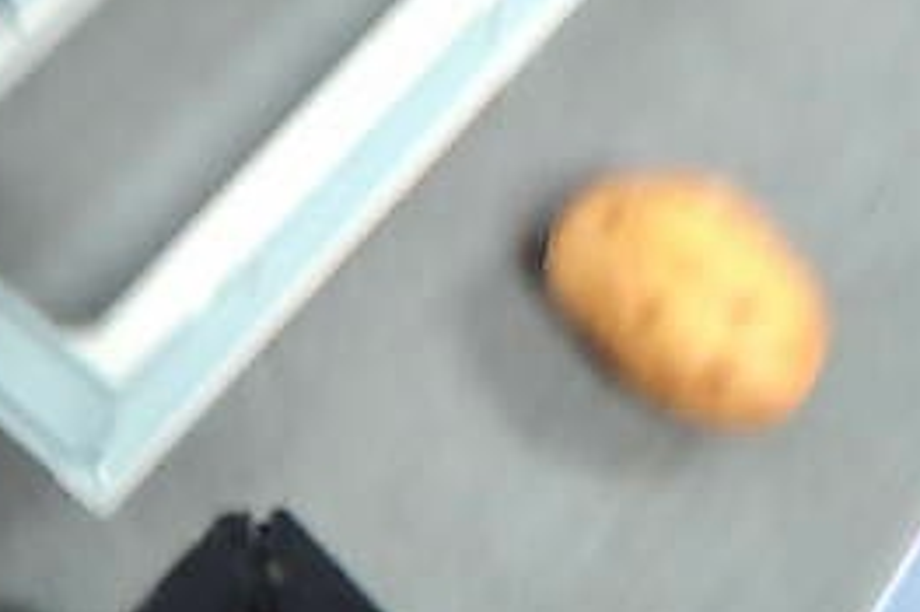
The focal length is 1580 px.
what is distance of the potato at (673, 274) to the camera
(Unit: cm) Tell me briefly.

The potato at (673, 274) has a depth from the camera of 49.7 cm.

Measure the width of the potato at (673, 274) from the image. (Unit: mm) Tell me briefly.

The physical width of the potato at (673, 274) comes out to 94 mm.

